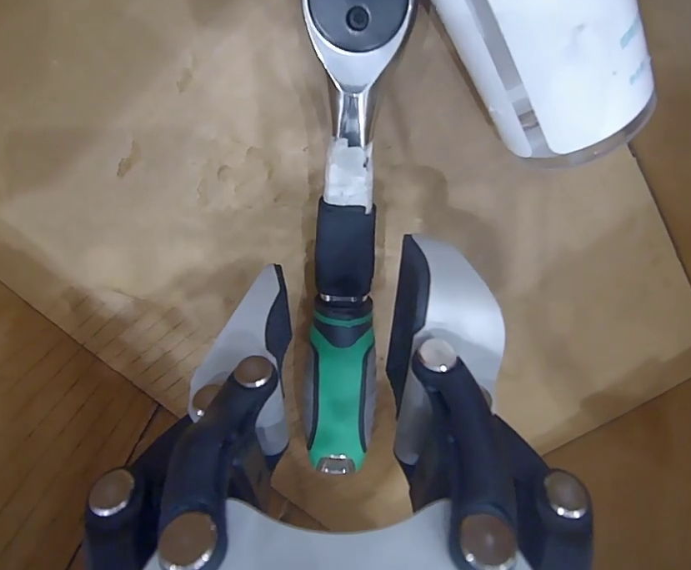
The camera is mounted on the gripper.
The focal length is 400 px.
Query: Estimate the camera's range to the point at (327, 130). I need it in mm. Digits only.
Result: 131
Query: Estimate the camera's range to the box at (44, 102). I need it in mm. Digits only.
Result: 129
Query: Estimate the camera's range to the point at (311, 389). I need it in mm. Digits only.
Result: 161
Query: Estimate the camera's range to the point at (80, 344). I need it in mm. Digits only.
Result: 180
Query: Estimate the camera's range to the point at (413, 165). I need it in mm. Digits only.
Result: 135
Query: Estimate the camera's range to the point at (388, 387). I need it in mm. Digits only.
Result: 186
